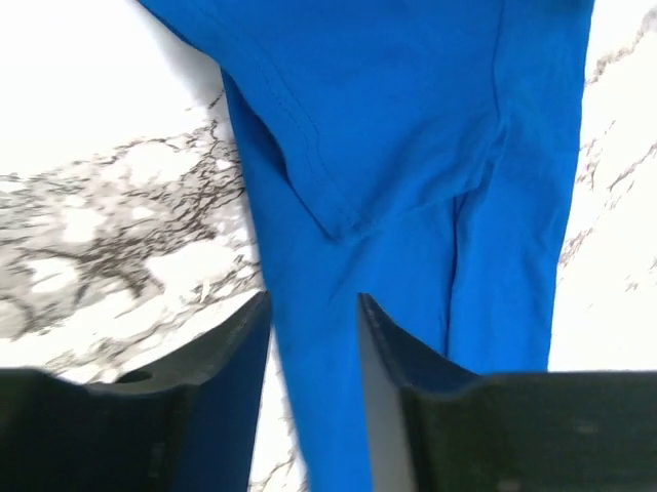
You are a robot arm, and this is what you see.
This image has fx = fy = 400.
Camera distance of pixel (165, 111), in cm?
16.8
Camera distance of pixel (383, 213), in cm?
22.2
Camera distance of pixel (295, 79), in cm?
17.9
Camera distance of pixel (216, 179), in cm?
18.5
